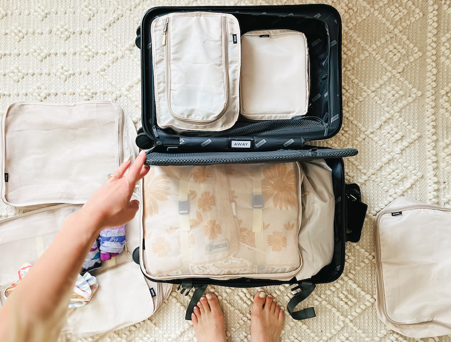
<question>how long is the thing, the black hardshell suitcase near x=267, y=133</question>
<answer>33.1 inches</answer>
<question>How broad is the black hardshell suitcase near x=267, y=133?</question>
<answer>20.5 inches</answer>
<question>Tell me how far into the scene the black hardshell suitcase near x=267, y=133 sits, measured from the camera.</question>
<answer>42.4 inches</answer>
